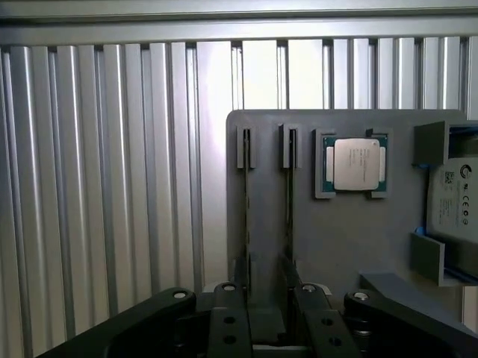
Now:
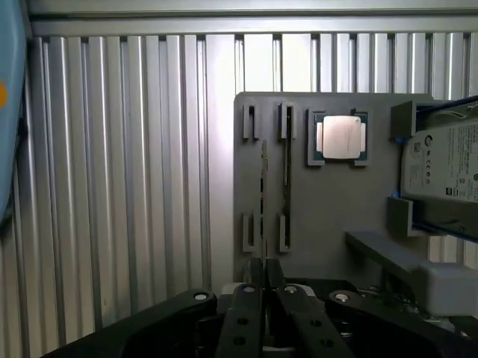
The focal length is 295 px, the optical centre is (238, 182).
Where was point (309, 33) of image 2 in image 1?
[320, 39]
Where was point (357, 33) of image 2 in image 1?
[378, 37]
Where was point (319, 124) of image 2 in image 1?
[329, 149]
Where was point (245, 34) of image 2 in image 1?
[244, 41]
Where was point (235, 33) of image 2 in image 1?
[232, 40]
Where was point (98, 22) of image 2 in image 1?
[69, 27]
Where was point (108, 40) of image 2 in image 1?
[80, 50]
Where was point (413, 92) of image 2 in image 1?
[445, 106]
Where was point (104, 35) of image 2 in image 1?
[76, 44]
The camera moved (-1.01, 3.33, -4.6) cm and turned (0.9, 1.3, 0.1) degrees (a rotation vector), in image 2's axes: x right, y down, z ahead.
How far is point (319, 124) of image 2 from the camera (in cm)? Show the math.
Match in image 1: (329, 149)
Lens distortion: small
Corrected for the turn = (329, 149) rotated by (-0.9, -1.3, -0.1) degrees = (322, 154)
Shift in y = 154 - 124 = 30 px
Pixels from centre = 154 - 182 = -28 px
Depth = (focal length · move down - pixels from centre · move ahead) / shift = (295 · 3.33 - (-28) · (-4.6)) / 30 = (982.35 - 128.8) / 30 = 853.55 / 30 = 28.5 cm
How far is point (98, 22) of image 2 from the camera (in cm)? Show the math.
Match in image 1: (69, 27)
Lens distortion: small
Corrected for the turn = (69, 27) rotated by (-0.9, -1.3, -0.1) degrees = (61, 31)
Shift in x = 61 - 98 = -37 px
Pixels from centre = 61 - 238 = -177 px
Depth = (focal length · move right - pixels from centre · move ahead) / shift = (295 · (-1.01) - (-177) · (-4.6)) / (-37) = (-297.95 - 814.2) / (-37) = -1112.15 / (-37) = 30.1 cm
